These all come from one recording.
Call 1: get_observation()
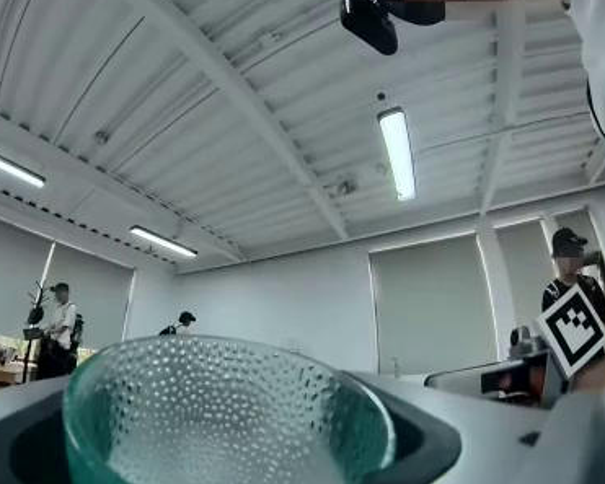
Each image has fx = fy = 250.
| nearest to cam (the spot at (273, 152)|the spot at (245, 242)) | the spot at (273, 152) |
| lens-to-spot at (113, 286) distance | 3.70m |
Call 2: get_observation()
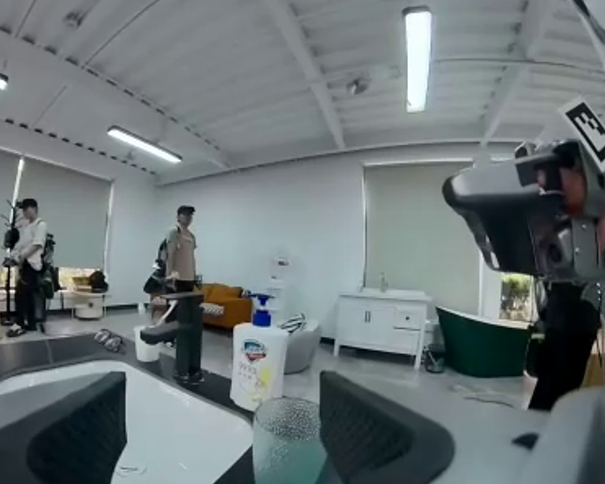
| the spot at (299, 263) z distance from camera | 3.78m |
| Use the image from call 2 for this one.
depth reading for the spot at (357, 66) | 2.21m |
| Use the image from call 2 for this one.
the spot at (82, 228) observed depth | 3.13m |
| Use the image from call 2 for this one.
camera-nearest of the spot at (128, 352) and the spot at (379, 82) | the spot at (128, 352) |
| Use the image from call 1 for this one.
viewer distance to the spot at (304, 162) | 2.41m |
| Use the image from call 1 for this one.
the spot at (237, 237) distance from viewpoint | 3.98m |
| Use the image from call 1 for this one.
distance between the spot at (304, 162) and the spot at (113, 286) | 4.14m |
